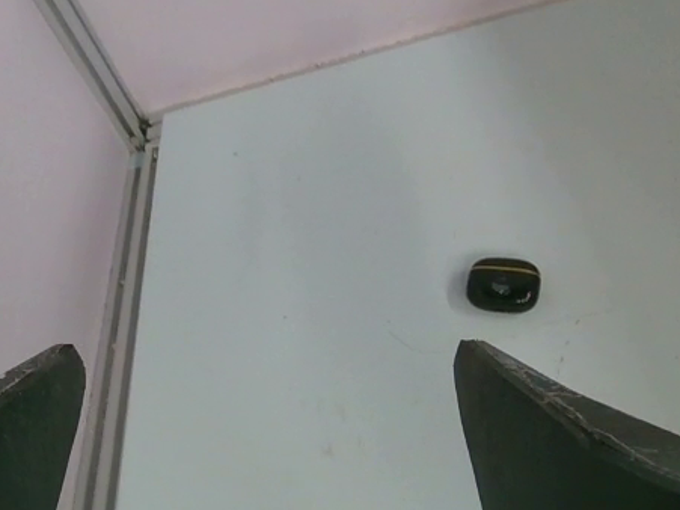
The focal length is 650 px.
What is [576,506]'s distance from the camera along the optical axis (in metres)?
0.09

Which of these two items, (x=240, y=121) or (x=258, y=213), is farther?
(x=240, y=121)

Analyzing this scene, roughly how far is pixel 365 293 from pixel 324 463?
150mm

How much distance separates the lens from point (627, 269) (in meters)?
0.51

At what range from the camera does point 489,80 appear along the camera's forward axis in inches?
26.98

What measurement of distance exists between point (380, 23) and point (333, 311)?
38.3cm

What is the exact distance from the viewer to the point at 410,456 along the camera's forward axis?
0.46 metres

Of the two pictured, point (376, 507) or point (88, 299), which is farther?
point (88, 299)

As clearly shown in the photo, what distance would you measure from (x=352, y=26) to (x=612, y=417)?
2.365ft

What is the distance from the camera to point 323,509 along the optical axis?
1.472 ft

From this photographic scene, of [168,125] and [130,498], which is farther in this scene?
[168,125]

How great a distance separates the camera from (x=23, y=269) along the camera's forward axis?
0.54 metres

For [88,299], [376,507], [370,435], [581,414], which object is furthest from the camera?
[88,299]

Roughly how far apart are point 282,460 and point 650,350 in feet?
0.89

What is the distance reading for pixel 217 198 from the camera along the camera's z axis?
26.47 inches

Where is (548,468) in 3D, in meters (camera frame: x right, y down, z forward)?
(0.031, 0.032, 0.099)

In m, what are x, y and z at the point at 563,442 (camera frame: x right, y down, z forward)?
(0.031, 0.026, 0.094)

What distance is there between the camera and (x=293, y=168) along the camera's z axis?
2.210 feet

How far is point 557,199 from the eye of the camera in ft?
1.87

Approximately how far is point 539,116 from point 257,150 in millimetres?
286

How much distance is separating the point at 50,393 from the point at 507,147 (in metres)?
0.56

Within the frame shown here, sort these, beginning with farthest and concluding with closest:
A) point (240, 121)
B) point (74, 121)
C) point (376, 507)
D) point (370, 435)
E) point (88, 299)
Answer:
point (240, 121) → point (74, 121) → point (88, 299) → point (370, 435) → point (376, 507)

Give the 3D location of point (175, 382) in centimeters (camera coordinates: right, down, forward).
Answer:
(-14.1, 10.9, 54.2)
